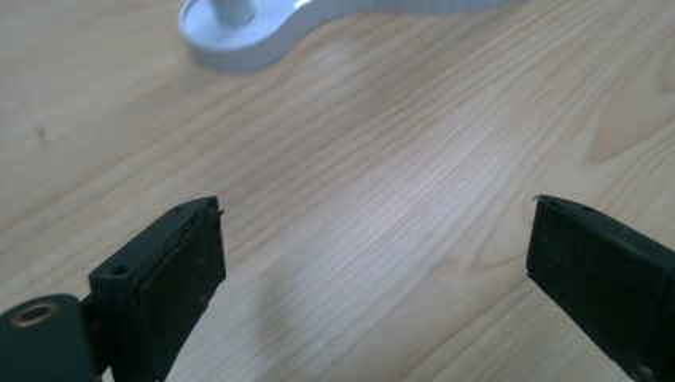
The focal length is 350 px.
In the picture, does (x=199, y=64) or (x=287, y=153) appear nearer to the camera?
(x=287, y=153)

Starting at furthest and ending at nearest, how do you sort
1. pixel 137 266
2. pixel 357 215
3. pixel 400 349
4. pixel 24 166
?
pixel 24 166 → pixel 357 215 → pixel 400 349 → pixel 137 266

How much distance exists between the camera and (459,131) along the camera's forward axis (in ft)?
0.50

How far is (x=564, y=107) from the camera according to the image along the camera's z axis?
6.10 inches

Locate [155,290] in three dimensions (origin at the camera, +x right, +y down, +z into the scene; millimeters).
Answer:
(-34, 19, 65)

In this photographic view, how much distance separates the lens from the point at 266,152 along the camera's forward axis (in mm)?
152

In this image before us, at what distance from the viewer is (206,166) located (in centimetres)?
15.1

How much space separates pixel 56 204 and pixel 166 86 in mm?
73

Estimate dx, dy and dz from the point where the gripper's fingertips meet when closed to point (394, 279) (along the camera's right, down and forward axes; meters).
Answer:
(0.011, 0.024, 0.011)

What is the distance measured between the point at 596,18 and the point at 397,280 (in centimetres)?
17.8

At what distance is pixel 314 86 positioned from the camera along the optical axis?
0.17m

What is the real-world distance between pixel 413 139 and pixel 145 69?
143mm

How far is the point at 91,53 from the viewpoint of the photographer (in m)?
0.19

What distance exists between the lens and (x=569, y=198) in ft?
0.44

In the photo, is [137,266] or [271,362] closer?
[137,266]

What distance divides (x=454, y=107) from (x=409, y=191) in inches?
1.94

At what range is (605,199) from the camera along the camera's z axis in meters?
0.13

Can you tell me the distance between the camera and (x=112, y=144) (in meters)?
0.16

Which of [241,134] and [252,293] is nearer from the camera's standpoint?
[252,293]

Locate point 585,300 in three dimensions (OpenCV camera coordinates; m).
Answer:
(0.054, 0.024, 0.075)

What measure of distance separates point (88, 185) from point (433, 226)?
148mm

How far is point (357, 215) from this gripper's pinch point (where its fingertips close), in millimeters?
23

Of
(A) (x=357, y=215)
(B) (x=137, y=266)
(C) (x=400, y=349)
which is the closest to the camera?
(B) (x=137, y=266)

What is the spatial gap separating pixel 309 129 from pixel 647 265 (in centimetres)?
12.4

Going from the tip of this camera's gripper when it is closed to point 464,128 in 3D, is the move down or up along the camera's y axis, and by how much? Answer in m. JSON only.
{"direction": "up", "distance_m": 0.035}

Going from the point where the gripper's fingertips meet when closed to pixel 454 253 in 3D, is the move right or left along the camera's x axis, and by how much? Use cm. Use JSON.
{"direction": "right", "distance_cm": 3.3}

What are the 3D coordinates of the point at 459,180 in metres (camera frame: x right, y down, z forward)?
(0.050, -0.004, 0.141)
